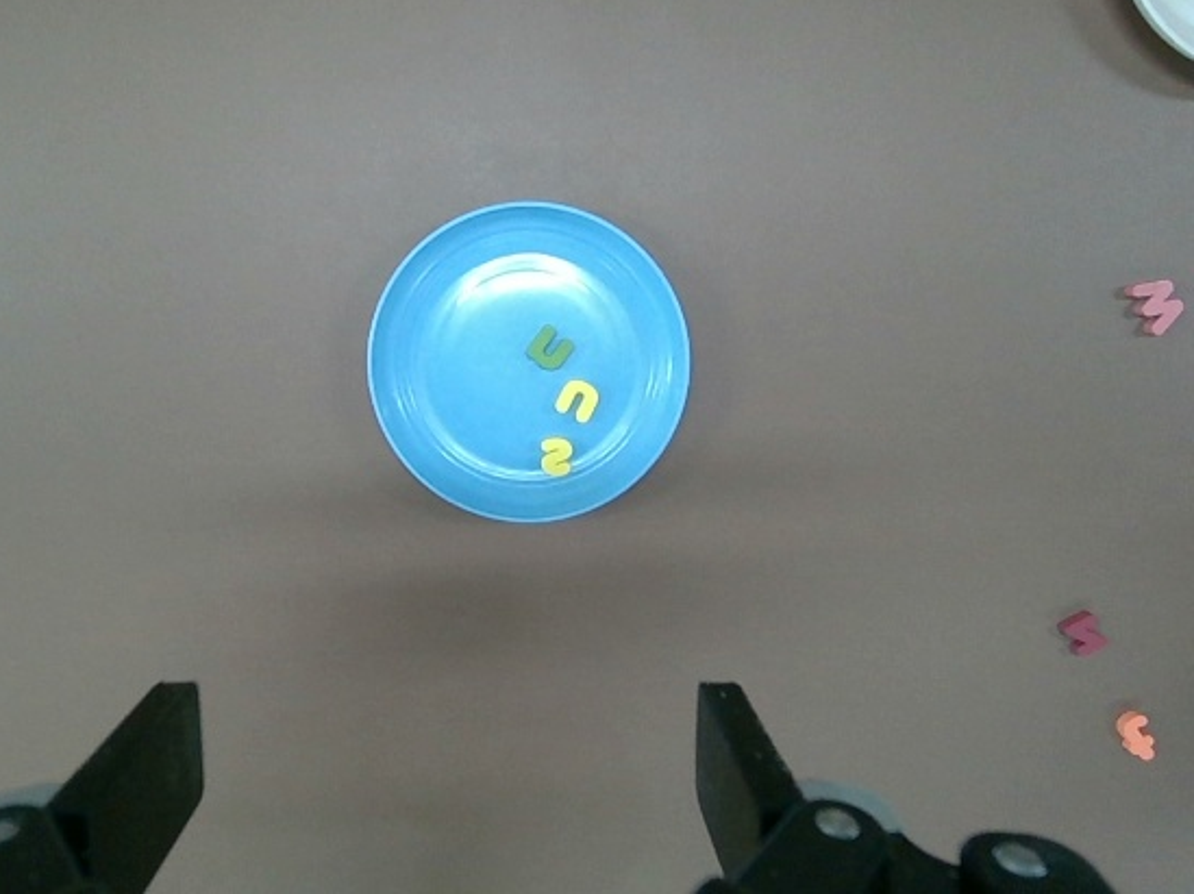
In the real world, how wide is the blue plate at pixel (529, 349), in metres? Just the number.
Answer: 0.196
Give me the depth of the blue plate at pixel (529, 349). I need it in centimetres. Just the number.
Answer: 53.4
